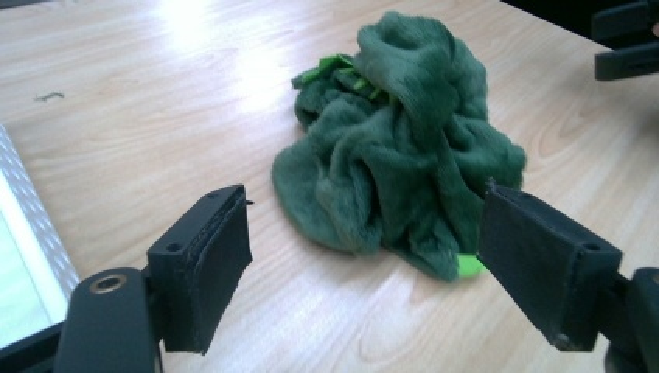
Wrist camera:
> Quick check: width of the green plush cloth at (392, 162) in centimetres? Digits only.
15.5
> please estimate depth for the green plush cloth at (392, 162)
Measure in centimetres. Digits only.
15.7
